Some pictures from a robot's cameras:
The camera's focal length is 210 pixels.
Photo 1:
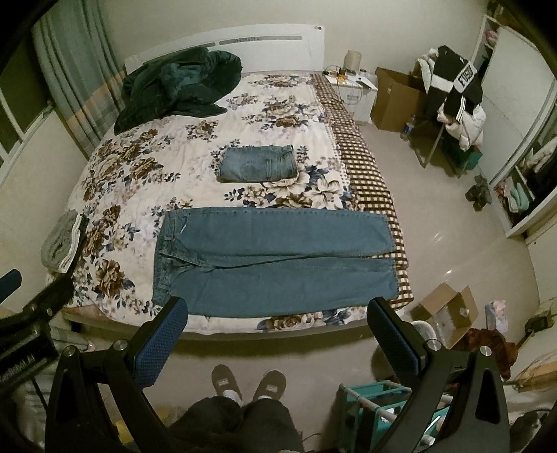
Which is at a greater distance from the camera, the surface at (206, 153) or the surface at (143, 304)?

The farther one is the surface at (206, 153).

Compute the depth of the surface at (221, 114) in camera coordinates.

Its depth is about 119.1 centimetres.

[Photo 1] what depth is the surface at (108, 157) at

Depth: 103.1 centimetres.

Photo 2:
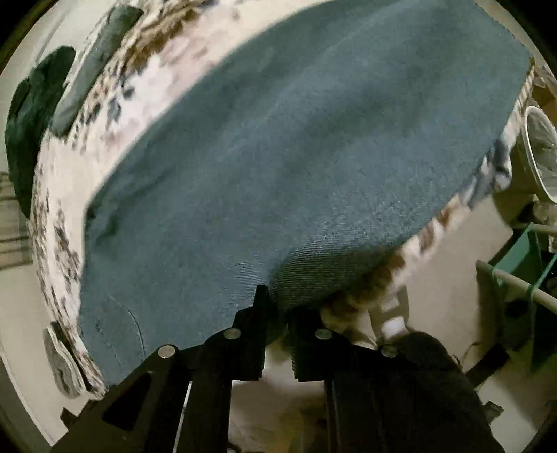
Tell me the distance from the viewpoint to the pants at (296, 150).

Approximately 13.3 centimetres.

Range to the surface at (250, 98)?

Close to 14.3 centimetres.

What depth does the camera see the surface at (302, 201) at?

13.0 centimetres, roughly.

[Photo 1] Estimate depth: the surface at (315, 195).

85.8 centimetres.

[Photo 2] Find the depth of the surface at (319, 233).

Roughly 12.2 centimetres from the viewpoint.

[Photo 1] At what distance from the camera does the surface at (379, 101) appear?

183.2 centimetres from the camera.

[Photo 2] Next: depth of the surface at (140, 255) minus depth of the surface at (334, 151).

It's 6.4 centimetres farther away.

